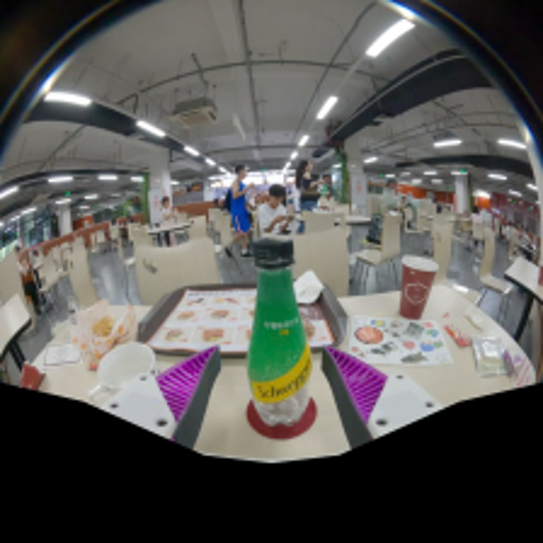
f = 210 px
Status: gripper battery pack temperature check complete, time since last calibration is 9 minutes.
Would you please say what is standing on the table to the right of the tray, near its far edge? A dark red cup
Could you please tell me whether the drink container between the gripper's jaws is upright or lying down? Upright
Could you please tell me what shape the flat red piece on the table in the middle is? It is round.
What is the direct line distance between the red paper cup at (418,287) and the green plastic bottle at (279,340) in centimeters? about 37.5 cm
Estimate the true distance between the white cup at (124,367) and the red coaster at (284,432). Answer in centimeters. about 25.3 cm
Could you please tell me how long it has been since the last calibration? It has been 9 minutes since the last calibration.
